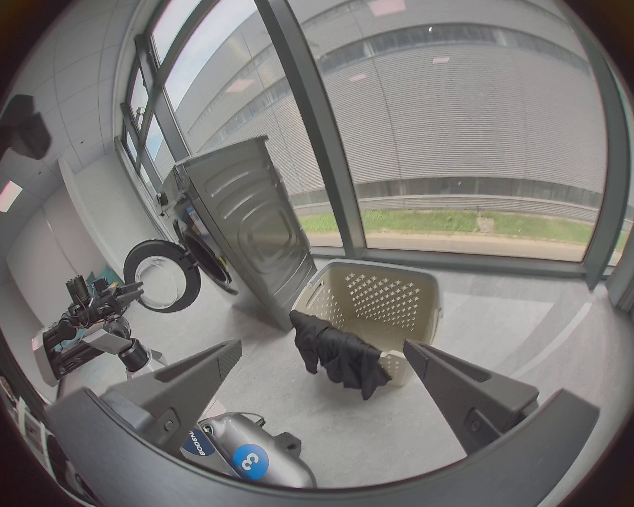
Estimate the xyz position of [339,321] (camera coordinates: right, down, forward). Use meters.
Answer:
(0.096, 0.288, 0.706)

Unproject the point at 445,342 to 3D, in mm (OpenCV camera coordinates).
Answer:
(500, 345, 530)

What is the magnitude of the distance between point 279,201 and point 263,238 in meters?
0.183

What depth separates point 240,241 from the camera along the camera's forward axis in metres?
0.576

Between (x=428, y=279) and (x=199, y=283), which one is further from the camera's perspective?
(x=199, y=283)

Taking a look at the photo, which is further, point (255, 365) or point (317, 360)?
point (255, 365)

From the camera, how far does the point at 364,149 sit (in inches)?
27.65

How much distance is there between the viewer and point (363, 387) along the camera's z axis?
0.389 meters

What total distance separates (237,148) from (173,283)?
29.30 inches

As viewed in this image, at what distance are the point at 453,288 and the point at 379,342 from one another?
0.454 m

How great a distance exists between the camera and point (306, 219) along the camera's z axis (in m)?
1.207

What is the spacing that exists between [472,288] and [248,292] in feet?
3.356

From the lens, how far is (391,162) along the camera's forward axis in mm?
679

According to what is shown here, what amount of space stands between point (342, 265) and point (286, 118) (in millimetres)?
799

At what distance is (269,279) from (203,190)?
412 mm

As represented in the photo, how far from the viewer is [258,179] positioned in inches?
24.38

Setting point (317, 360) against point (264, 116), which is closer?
point (317, 360)

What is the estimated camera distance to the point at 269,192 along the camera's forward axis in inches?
26.23

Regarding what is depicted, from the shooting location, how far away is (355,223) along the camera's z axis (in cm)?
91.3

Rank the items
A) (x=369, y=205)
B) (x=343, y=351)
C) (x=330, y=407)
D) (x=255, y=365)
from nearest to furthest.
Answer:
(x=343, y=351) → (x=330, y=407) → (x=255, y=365) → (x=369, y=205)

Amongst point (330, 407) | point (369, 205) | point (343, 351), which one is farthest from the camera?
point (369, 205)

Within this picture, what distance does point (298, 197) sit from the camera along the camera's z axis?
1.106 meters

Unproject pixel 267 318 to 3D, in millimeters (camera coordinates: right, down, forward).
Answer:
(-247, 323, 810)
